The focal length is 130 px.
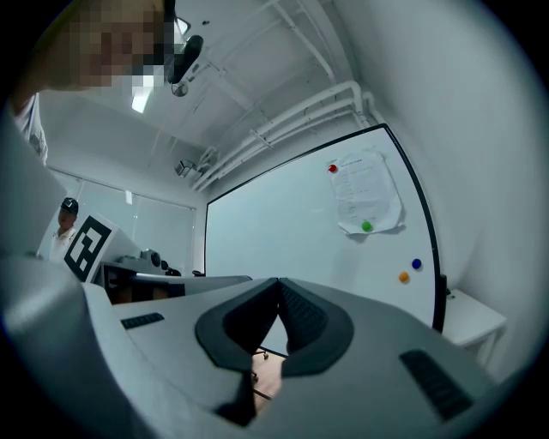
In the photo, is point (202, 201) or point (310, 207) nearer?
point (310, 207)

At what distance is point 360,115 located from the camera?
3.529 feet

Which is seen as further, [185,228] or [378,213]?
[185,228]

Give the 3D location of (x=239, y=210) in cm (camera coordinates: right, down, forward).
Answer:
(-20.3, -3.5, 69.9)

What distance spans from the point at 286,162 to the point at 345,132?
124.2cm

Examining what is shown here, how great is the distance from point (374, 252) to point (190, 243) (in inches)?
111.40

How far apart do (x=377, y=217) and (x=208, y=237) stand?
0.942m

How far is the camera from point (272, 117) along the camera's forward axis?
1.832m

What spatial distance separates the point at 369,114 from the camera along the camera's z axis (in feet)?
3.533

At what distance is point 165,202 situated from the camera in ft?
6.629

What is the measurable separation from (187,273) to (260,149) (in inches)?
100.39

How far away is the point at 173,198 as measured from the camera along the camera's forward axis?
2170 mm

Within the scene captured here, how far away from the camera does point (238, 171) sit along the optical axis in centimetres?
224.0

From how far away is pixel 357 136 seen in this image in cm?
41.2

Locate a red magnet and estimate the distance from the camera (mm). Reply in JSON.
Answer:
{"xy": [333, 169], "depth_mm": 447}

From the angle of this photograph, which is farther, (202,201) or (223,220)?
(202,201)

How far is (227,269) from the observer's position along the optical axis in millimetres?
673

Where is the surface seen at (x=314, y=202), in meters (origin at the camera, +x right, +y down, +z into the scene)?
(0.140, -0.052, 0.470)
